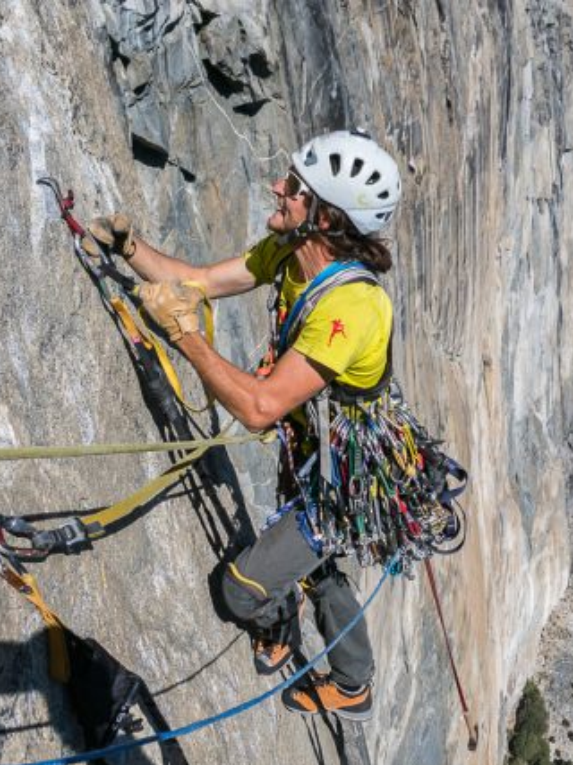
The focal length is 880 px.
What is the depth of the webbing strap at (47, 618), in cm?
302.9
